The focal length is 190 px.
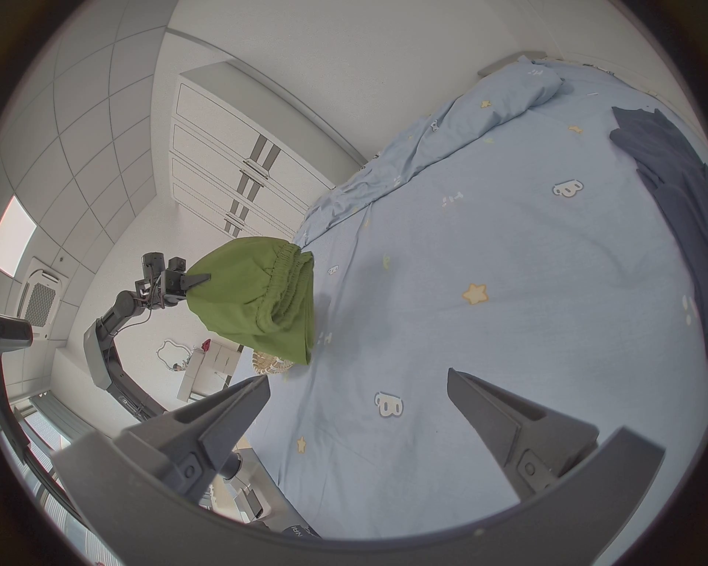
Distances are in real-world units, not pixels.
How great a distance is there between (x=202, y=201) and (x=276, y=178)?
1.14m

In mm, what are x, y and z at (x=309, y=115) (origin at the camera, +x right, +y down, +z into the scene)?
(-364, -1414, 1256)

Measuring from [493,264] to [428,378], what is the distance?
0.18 metres

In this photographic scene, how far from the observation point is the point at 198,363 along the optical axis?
7.799ft

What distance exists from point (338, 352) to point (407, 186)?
518 mm

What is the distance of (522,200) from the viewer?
0.24 m

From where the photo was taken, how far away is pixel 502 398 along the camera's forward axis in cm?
5.2

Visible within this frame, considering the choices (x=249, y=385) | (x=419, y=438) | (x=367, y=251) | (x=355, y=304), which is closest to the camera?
(x=249, y=385)

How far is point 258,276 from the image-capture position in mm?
333

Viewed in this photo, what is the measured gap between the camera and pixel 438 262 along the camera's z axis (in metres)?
0.32

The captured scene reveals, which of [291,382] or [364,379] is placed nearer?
[364,379]

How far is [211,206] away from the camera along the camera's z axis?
173.6 cm

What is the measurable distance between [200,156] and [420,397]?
6.950 ft

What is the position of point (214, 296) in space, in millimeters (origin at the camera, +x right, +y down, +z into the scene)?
(-262, 22, 312)

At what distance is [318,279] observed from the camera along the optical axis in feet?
2.22

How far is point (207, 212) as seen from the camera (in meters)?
1.85

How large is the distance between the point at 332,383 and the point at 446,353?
232mm

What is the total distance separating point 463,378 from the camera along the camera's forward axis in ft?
0.24

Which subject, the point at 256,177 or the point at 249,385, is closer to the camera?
the point at 249,385

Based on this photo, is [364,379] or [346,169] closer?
[364,379]

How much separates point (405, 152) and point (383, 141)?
1068 mm

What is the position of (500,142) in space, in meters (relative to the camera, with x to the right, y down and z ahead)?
(0.359, -0.345, 0.325)

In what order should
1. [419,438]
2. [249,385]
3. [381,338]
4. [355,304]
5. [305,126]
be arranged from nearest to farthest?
1. [249,385]
2. [419,438]
3. [381,338]
4. [355,304]
5. [305,126]
